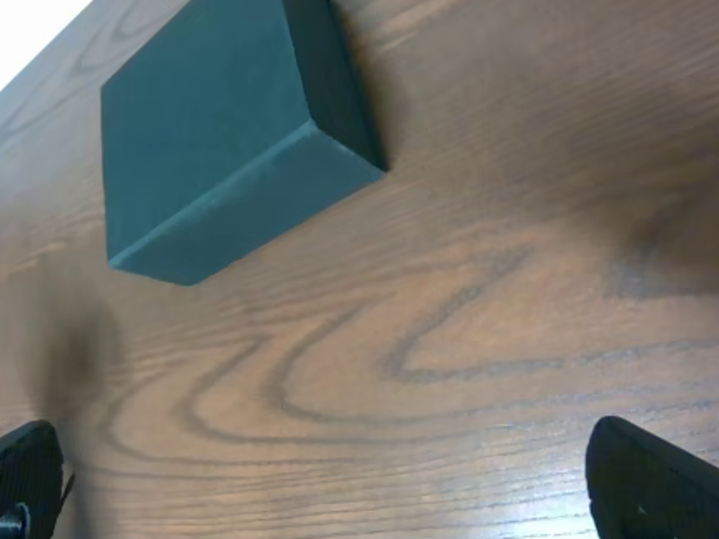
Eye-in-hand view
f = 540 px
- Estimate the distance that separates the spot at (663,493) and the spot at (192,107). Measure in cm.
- 36 cm
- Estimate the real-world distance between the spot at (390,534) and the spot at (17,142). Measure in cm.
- 73 cm
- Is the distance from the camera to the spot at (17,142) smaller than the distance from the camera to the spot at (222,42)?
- no
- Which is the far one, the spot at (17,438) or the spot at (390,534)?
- the spot at (390,534)
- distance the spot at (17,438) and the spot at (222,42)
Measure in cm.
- 34 cm
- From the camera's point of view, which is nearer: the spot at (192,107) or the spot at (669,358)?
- the spot at (669,358)
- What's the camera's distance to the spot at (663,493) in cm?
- 8 cm
